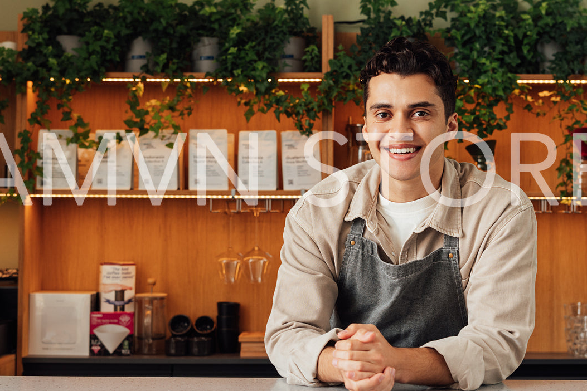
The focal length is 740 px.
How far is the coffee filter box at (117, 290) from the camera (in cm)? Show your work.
Opposite edges: (117, 263), (117, 311)
Physical span ≈ 21.8 cm
Span in pixels = 311 - 263 = 48 px
Distance from the camera = focal length × physical span / span in pixels = 740 × 21.8 / 48 = 336.1 cm
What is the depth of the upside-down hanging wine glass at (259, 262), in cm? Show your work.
Opposite edges: (257, 245), (257, 283)
Physical span ≈ 16.9 cm
Span in pixels = 283 - 245 = 38 px
Distance from the camera = focal length × physical span / span in pixels = 740 × 16.9 / 38 = 329.1 cm
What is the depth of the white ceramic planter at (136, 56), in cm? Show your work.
Opposite edges: (141, 36), (128, 72)
Physical span ≈ 16.5 cm
Span in pixels = √((141 - 128)² + (72 - 36)²) = 38 px
Distance from the camera = focal length × physical span / span in pixels = 740 × 16.5 / 38 = 321.3 cm
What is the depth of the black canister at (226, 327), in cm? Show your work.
Opposite edges: (228, 301), (227, 353)
Physical span ≈ 22.6 cm
Span in pixels = √((228 - 227)² + (353 - 301)²) = 52 px
Distance from the camera = focal length × physical span / span in pixels = 740 × 22.6 / 52 = 321.6 cm
